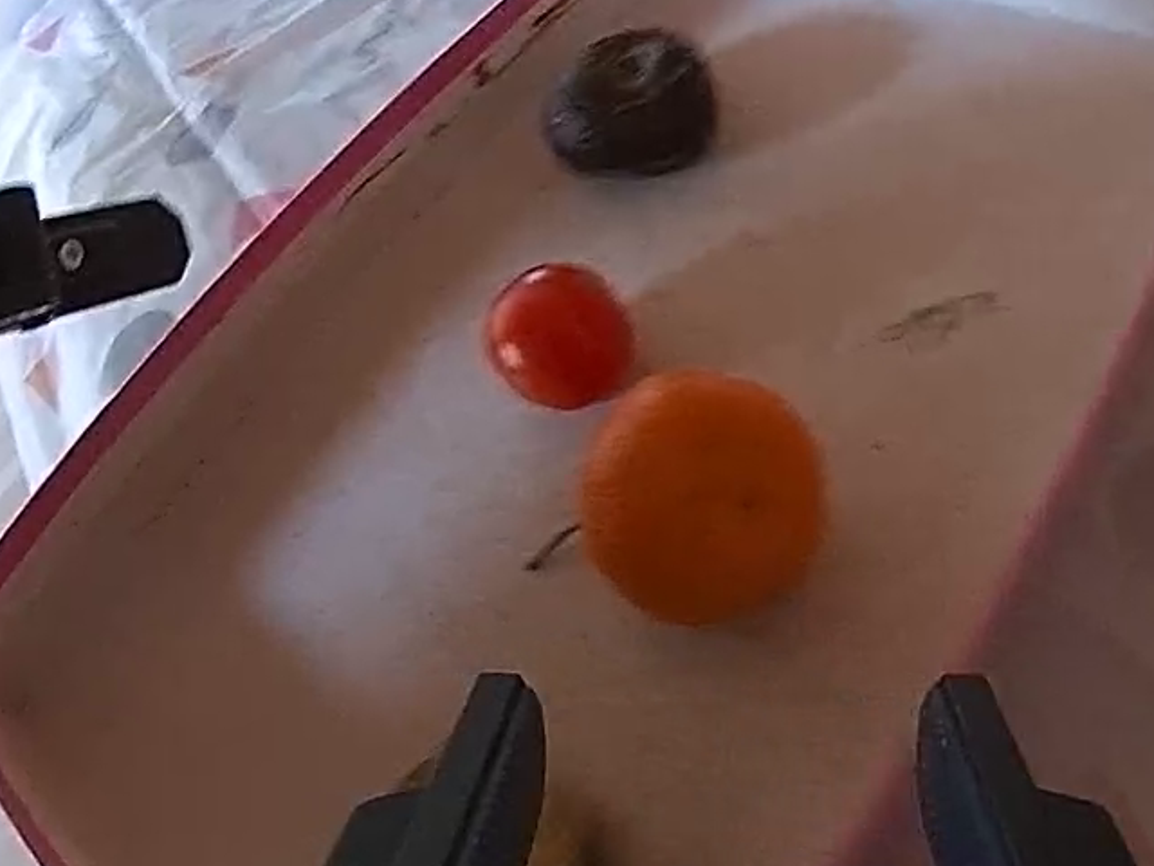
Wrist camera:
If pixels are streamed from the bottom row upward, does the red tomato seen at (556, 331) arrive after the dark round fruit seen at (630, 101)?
no
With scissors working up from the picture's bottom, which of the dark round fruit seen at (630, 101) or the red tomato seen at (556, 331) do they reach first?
the red tomato
